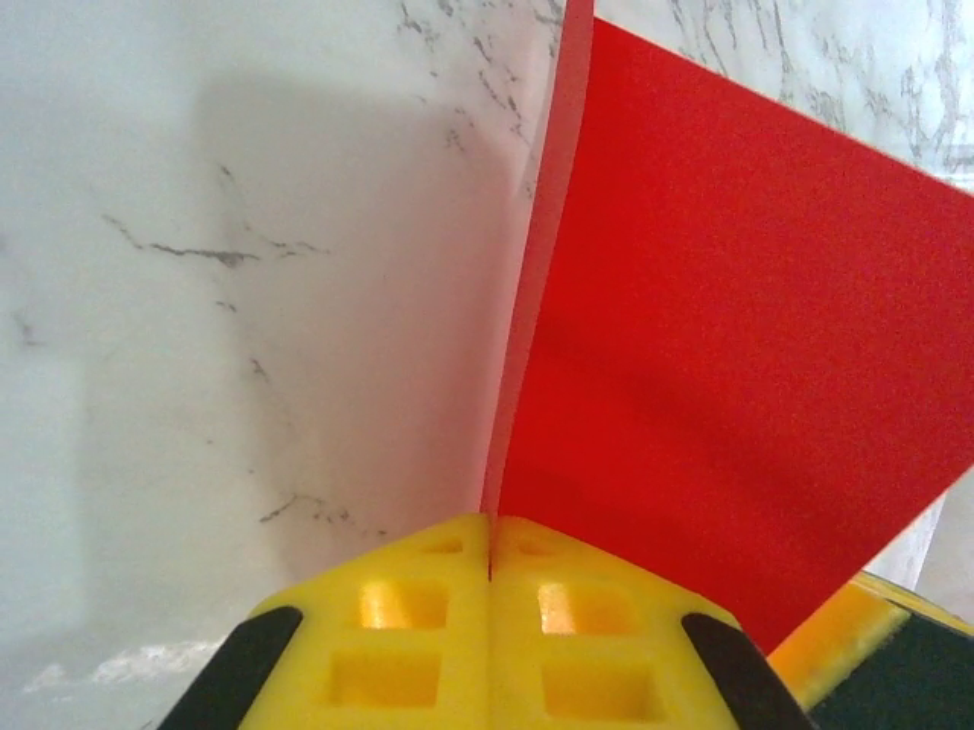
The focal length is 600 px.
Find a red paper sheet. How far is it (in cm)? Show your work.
Location: (746, 406)
Edge pixels: (550, 271), (963, 468)
Apparent span = √((963 − 550)² + (468 − 271)²) = 458 px
Physical span ≈ 7.7 cm
Depth = focal length × physical span ÷ apparent span = 600 × 7.7 ÷ 458 = 10.1 cm
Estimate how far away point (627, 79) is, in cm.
9.3
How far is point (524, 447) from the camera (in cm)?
11.1
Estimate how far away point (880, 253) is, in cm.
9.0
